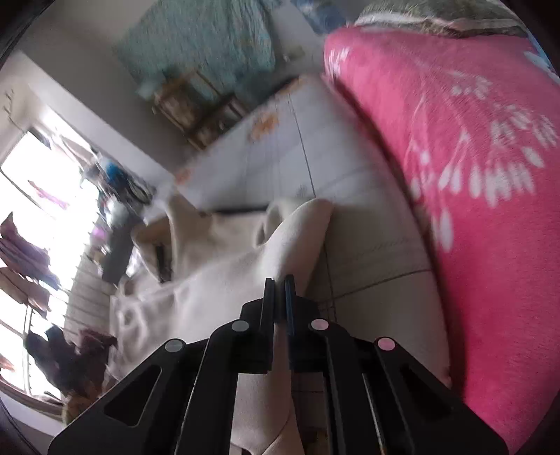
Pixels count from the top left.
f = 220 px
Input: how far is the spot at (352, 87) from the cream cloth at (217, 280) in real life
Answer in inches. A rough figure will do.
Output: ~13 inches
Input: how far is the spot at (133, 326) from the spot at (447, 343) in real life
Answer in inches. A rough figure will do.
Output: ~15 inches
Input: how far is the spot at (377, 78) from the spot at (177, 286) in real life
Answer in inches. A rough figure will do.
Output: ~14 inches
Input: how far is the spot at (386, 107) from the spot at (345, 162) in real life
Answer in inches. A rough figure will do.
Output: ~3 inches
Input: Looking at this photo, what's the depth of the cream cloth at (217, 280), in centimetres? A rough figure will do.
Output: ~19 centimetres
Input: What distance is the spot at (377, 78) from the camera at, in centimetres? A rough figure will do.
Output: ~19 centimetres
